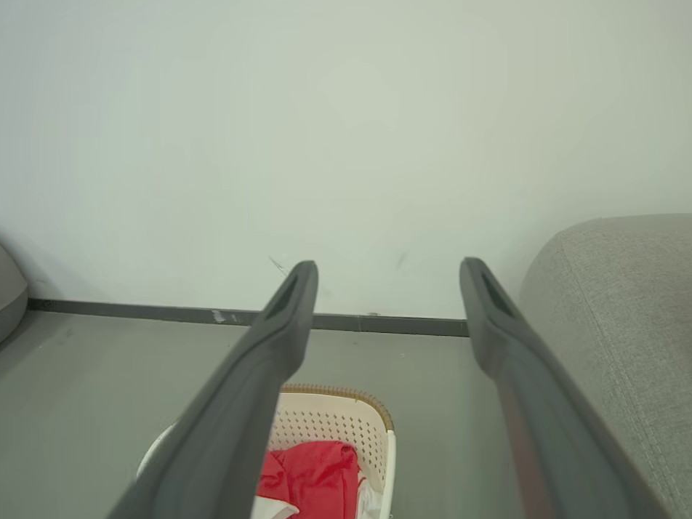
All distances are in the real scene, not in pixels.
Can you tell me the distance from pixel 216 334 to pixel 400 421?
1.617ft

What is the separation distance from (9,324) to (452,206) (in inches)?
40.58

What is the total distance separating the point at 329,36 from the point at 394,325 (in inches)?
20.35

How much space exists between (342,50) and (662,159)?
0.464 metres

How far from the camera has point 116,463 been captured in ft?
1.936

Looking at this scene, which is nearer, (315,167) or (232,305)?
(315,167)

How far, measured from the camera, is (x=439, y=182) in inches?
22.41

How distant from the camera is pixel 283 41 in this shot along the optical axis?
52.0 centimetres

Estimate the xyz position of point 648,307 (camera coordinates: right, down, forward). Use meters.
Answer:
(0.255, 0.040, 0.282)

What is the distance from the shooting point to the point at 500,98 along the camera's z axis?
48.8cm

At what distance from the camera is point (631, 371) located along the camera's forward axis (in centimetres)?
24.9

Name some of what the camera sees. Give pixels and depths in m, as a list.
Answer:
- seat (616,318): 0.292 m

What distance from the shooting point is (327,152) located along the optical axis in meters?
0.588

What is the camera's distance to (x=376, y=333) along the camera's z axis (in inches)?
32.82

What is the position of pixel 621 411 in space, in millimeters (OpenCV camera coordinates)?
(198, 109, 235)

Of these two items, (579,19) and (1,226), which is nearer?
(579,19)

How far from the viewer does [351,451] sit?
0.492 metres

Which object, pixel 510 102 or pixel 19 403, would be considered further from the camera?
pixel 19 403
